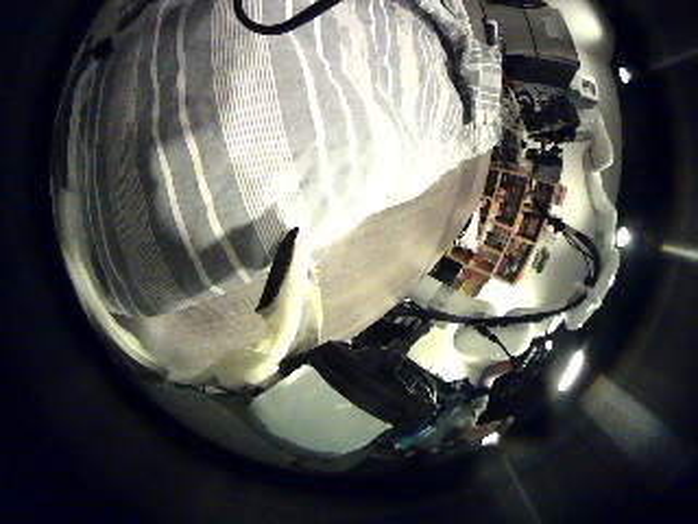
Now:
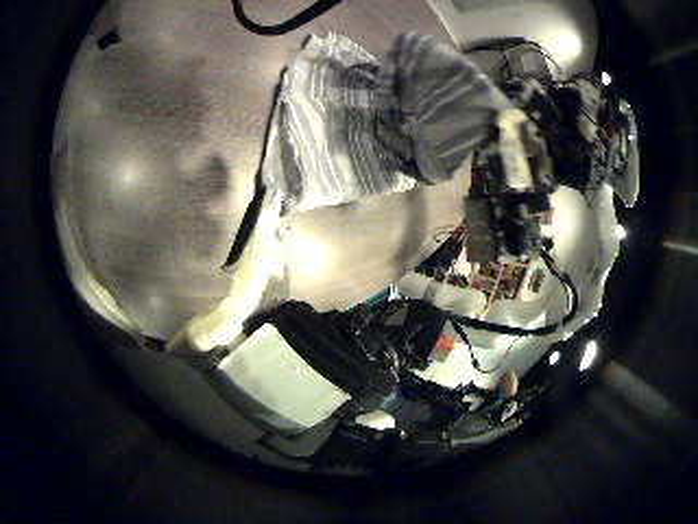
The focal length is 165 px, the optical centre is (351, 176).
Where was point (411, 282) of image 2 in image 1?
[417, 288]
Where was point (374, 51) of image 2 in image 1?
out of view
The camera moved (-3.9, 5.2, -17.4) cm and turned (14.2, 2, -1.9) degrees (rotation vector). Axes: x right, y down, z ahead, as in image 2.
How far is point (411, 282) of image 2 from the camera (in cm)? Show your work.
Same point in image 1: (417, 288)
Lens distortion: too large to triangulate
Estimated depth ≈ 48.9 cm
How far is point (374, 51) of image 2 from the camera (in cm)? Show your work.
Same point in image 1: out of view, so can't triangulate
Estimated depth ≈ 28.3 cm
